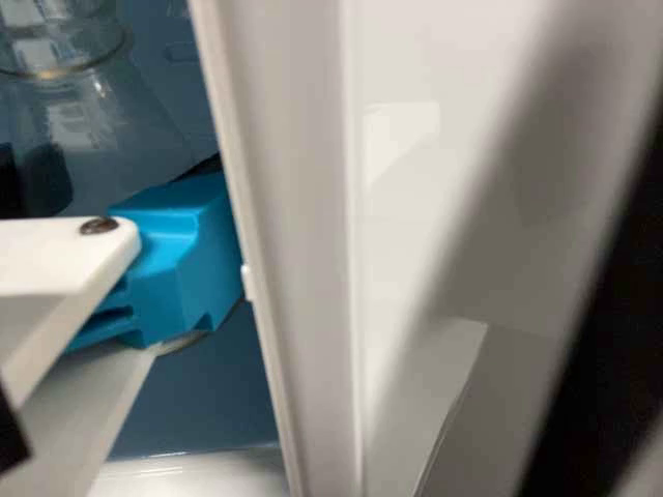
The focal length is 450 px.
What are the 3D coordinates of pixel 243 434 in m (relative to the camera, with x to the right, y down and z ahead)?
(-0.042, 0.095, 0.231)

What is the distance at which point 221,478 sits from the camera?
216 millimetres

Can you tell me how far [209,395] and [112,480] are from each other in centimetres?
5.9

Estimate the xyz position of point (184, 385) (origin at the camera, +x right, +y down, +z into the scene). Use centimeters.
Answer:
(-8.0, 7.7, 25.6)

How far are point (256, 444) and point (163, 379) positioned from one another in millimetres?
71

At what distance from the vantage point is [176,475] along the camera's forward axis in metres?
0.219

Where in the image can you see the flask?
(62, 84)

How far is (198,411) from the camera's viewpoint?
243 mm

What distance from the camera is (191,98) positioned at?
25.0 centimetres

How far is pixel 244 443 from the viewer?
0.748 ft

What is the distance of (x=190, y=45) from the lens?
0.237 metres

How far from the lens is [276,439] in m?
0.228

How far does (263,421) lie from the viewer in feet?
0.772
